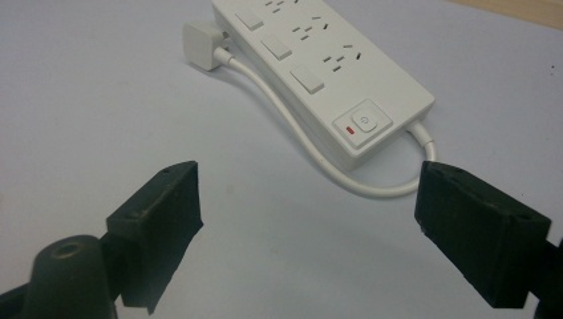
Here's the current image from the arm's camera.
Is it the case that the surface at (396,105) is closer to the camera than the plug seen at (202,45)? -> yes
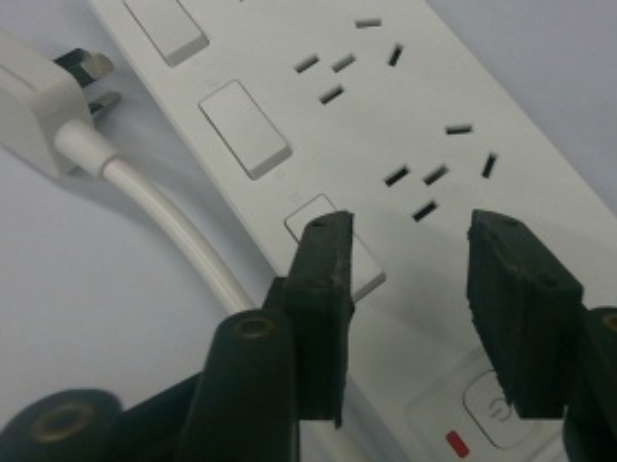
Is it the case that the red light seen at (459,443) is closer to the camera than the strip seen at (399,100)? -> yes
